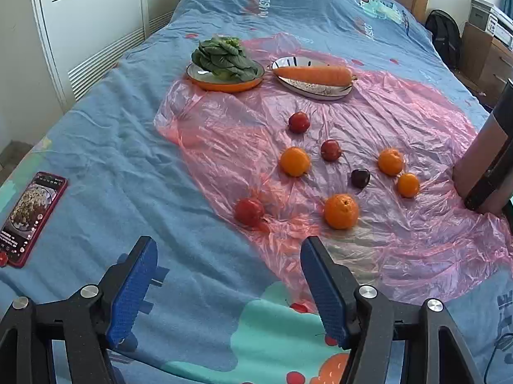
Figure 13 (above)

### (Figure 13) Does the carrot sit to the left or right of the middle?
right

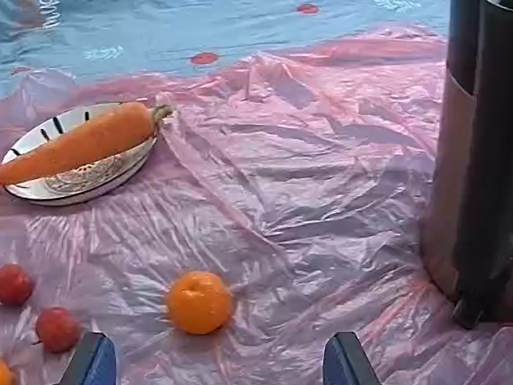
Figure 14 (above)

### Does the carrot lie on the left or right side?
left

